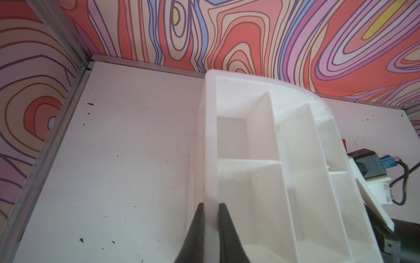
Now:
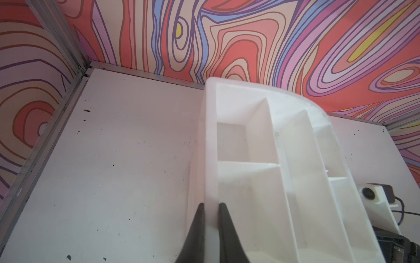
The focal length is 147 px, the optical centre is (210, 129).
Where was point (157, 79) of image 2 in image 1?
[157, 69]
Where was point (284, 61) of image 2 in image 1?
[289, 43]
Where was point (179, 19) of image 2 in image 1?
[175, 4]
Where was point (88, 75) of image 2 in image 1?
[90, 69]
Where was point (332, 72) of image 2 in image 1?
[344, 53]
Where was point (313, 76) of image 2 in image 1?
[323, 58]
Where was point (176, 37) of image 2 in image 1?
[174, 23]
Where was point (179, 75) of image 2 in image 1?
[180, 64]
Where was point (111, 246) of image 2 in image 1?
[119, 231]
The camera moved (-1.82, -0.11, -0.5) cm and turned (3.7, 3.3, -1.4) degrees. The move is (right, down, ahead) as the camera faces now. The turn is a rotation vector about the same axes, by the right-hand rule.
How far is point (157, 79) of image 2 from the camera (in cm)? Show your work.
Same point in image 1: (157, 69)
Lens distortion: small
Corrected for the turn = (157, 69) rotated by (-3.7, -3.3, 1.4) degrees = (150, 77)
Disparity in x = 150 - 157 = -7 px, too small to triangulate
Depth ≈ 45.0 cm
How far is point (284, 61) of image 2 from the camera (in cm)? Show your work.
Same point in image 1: (289, 43)
Lens distortion: small, but non-square pixels can throw off triangulation
Depth ≈ 42.8 cm
